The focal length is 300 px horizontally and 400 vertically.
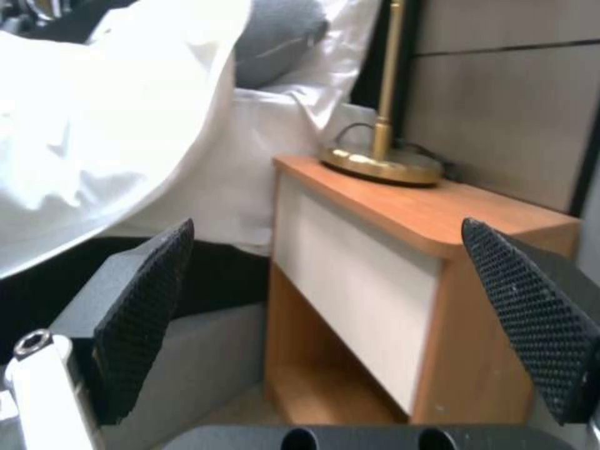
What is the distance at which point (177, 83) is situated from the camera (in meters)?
0.437

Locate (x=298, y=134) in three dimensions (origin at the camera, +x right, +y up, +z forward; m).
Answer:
(-0.006, 0.139, 0.615)

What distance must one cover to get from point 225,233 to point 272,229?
99 millimetres

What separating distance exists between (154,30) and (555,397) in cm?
53.3

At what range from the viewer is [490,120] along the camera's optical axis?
0.560 meters

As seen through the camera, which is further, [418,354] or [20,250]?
[20,250]

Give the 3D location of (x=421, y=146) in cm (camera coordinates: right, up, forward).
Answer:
(25.2, 12.5, 64.0)

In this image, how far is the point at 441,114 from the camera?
644 millimetres

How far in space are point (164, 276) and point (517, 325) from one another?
110 mm

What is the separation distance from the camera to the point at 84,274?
501mm

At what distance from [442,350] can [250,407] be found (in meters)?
0.521

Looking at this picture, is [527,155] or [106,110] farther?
[527,155]

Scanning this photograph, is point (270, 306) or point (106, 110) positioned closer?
point (106, 110)

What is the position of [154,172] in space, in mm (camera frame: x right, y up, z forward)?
(-204, 56, 424)

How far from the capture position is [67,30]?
472 mm

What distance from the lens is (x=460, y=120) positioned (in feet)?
1.993

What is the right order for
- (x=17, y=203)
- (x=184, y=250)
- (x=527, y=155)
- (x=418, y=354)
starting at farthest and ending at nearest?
(x=527, y=155) > (x=17, y=203) > (x=418, y=354) > (x=184, y=250)

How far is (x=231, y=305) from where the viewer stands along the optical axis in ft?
2.233

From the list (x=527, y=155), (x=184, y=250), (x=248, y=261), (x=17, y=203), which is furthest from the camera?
(x=248, y=261)

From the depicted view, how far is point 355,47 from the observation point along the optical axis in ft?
2.234

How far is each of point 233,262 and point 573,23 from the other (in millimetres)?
641

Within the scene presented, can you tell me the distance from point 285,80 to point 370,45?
22.6 centimetres

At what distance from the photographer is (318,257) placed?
48.1cm
